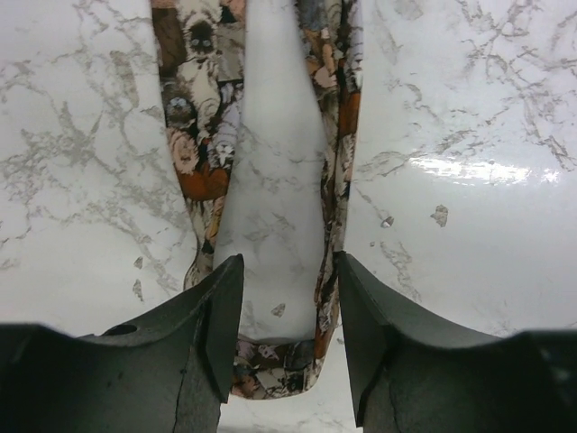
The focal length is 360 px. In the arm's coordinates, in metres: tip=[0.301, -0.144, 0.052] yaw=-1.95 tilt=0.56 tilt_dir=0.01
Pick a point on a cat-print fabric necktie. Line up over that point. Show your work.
Cat-print fabric necktie: pixel (199, 33)
Going straight down, the gripper lands at: (308, 227)
Offset right in the image: about -0.048 m
Offset up in the image: about 0.091 m
Image right, in the arm's axes = (cos(yaw), sin(yaw)) = (cos(-1.95), sin(-1.95)) = (-0.370, -0.929)
Image up, in the arm's axes = (-sin(yaw), cos(yaw)) = (0.929, -0.370)
Move = offset right * image right + offset up * image up = -0.048 * (-0.370, -0.929) + 0.091 * (0.929, -0.370) = (0.102, 0.011) m
Target = tip + move = (0.301, -0.144) + (0.102, 0.011) = (0.403, -0.133) m
Distance to move = sqrt(0.102^2 + 0.011^2) = 0.103 m
Lined up before moving (within 0.02 m)? 0.103 >= 0.02, so no
